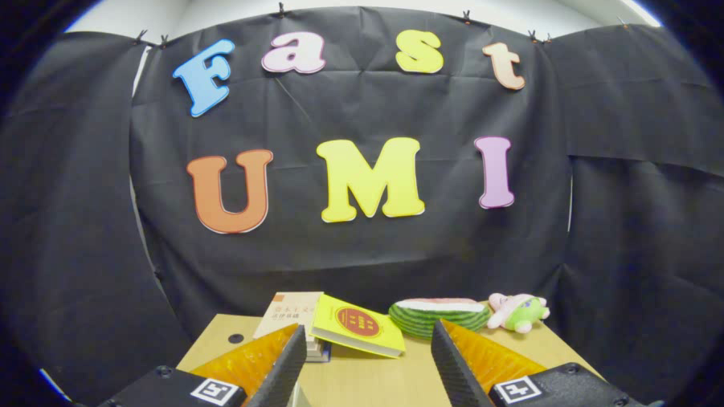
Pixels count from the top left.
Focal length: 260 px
Which is at a greater distance from the camera, pixel x=496, y=176 or the red round emblem at pixel x=357, y=326?
Answer: pixel x=496, y=176
If I'm looking through this camera, how far away is pixel x=277, y=323?
Answer: 0.605 m
Is pixel x=232, y=172 less than 0.4 m from the camera?
Answer: no
Please report the distance between the lens and pixel x=533, y=58.
Answer: 0.861 m
